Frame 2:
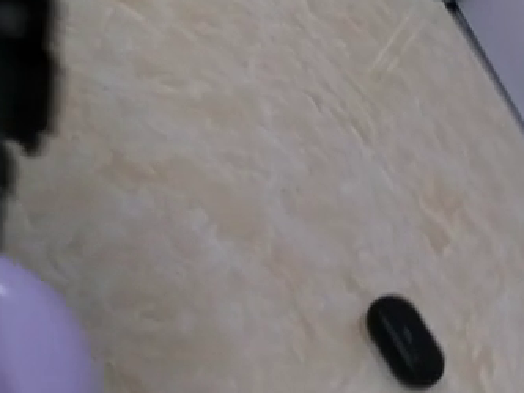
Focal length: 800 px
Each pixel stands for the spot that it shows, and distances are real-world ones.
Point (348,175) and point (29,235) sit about 26 cm from each other.
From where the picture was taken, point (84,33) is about 59 cm away.
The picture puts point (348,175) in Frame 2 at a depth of 62 cm.
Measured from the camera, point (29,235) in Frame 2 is 46 cm away.
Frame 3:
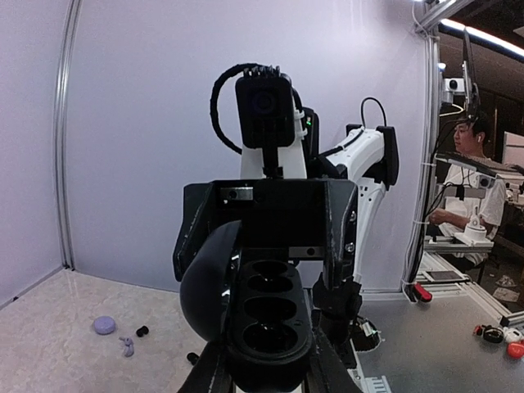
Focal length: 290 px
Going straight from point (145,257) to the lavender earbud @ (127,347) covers 34 cm.
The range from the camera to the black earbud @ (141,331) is 50 cm.
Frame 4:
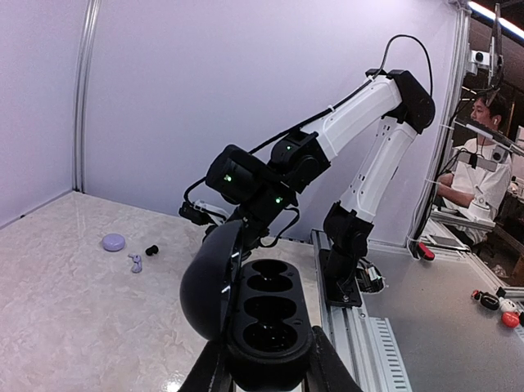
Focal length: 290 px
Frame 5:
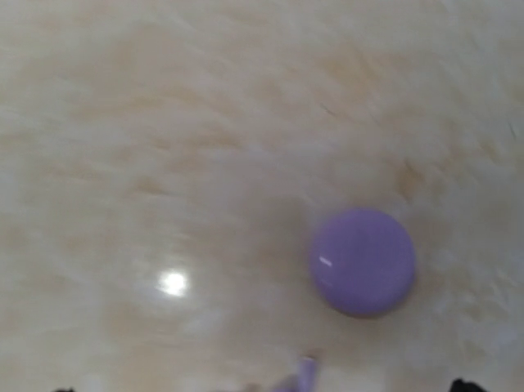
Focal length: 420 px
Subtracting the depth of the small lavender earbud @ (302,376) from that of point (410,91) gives 5 cm.
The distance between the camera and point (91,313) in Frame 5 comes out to 20 cm.
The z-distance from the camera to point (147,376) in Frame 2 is 43 cm.
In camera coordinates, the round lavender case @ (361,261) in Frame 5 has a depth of 19 cm.
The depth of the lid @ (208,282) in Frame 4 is 7 cm.
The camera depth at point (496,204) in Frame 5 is 21 cm.
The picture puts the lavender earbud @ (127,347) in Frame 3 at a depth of 45 cm.
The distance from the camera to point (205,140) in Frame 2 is 57 cm.
